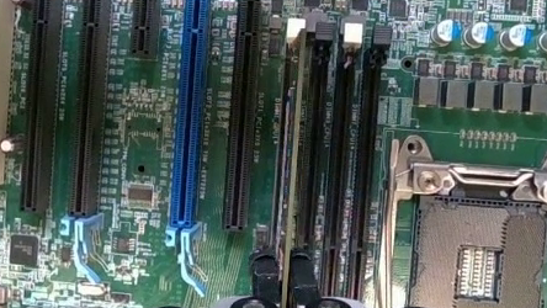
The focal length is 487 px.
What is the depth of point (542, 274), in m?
0.187
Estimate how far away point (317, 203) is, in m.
0.191
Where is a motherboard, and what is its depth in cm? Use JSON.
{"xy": [132, 152], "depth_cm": 19.9}
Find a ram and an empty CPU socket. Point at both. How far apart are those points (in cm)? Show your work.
Ram: pixel (292, 139), depth ≈ 19.0 cm
Empty CPU socket: pixel (484, 250), depth ≈ 18.8 cm
Offset across the image ≈ 8.6 cm
Depth offset = 19.0 - 18.8 = 0.2 cm
Total distance = sqrt(offset across the image^2 + depth offset^2) = sqrt(8.6^2 + 0.2^2) = 8.6 cm
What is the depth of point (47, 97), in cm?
19.5
